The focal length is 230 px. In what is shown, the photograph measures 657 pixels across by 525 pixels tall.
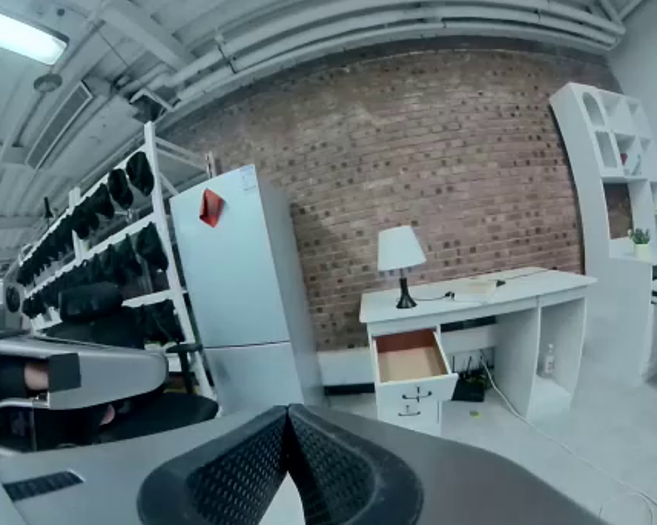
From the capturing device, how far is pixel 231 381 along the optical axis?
3.543 feet

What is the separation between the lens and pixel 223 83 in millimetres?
1401

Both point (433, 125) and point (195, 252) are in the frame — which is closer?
point (195, 252)

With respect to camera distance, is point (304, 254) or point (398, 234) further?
point (304, 254)

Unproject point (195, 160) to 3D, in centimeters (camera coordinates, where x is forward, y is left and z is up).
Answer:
(138.7, 88.1, 72.4)

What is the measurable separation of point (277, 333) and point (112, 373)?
98.8cm

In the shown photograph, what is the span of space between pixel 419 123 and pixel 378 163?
414 millimetres

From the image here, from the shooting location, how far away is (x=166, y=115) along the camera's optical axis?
151.0 centimetres

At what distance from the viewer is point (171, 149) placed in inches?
46.62

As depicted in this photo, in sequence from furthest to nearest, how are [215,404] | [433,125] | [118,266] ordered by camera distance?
[433,125] → [118,266] → [215,404]

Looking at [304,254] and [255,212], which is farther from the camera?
[304,254]

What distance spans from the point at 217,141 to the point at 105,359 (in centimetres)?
199.3

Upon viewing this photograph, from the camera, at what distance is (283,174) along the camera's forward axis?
5.215ft

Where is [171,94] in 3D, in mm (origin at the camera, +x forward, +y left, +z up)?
(1372, 1152, 1350)

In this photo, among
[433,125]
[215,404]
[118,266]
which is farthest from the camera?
[433,125]

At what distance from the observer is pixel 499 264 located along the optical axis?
1455 millimetres

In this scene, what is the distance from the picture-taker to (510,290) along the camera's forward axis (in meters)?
0.983

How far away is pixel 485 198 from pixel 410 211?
0.537m

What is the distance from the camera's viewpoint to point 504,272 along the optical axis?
1.408 m

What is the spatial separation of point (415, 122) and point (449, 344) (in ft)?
4.877

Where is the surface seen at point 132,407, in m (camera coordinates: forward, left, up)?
(0.842, 1.047, -0.772)

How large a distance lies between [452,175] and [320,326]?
1370 mm

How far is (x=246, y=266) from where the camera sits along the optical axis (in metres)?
1.023
